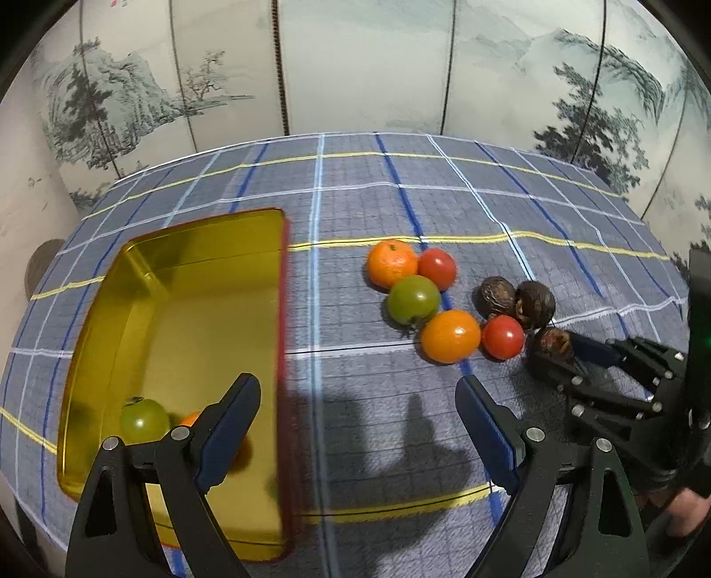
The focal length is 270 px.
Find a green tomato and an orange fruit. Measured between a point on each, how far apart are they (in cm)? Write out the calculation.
Green tomato: pixel (413, 299), depth: about 17.4 cm
Orange fruit: pixel (450, 338), depth: about 16.0 cm
Difference across the image: about 3.1 cm
Depth difference = 17.4 - 16.0 = 1.4 cm
Total distance = sqrt(difference across the image^2 + depth difference^2) = sqrt(3.1^2 + 1.4^2) = 3.4 cm
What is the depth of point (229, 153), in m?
0.422
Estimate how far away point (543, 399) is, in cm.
15.6
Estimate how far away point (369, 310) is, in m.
0.206
